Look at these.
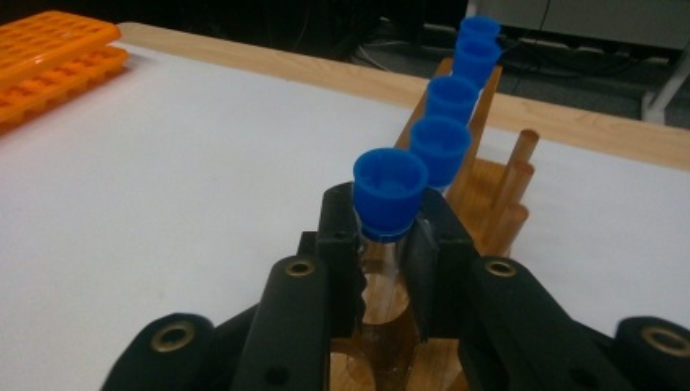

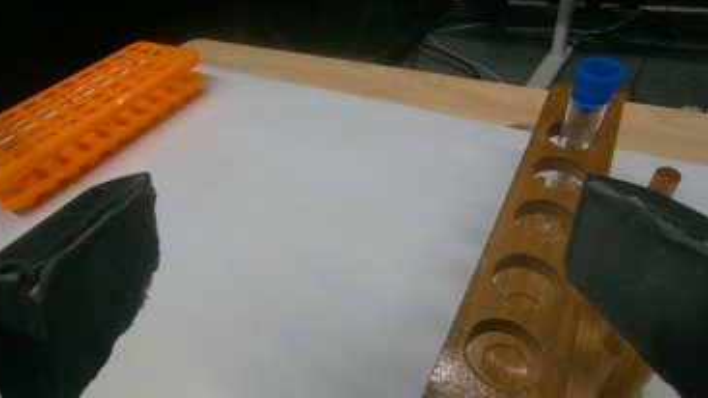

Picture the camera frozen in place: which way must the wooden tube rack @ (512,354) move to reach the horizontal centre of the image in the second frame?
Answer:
left
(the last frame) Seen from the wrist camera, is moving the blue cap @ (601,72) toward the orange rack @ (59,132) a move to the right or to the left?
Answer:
left
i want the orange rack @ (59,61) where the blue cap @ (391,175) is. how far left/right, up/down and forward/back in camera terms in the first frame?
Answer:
29.0 cm right / 12.6 cm down / 26.0 cm back
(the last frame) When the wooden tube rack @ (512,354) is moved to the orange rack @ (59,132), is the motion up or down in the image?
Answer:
up
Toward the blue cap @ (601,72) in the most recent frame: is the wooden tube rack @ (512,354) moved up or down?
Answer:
up
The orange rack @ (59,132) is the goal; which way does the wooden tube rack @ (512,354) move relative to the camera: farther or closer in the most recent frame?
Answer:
farther
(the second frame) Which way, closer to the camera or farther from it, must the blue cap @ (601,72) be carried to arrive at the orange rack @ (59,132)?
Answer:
farther
